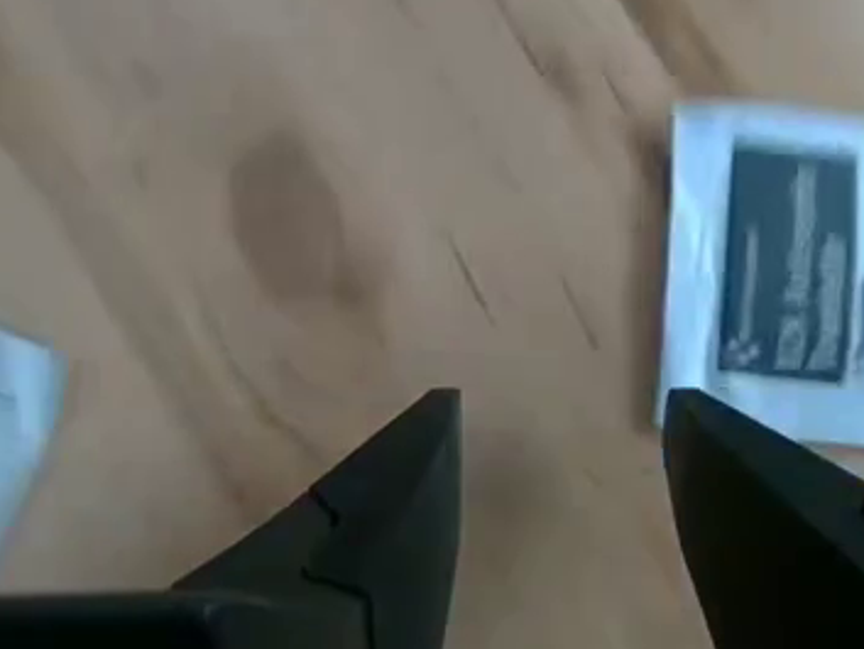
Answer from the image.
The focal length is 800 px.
Quick one: in the hand's frame, is the small white packet at (845, 219) up or down from the tool line, and how far, in cm?
up 2.0
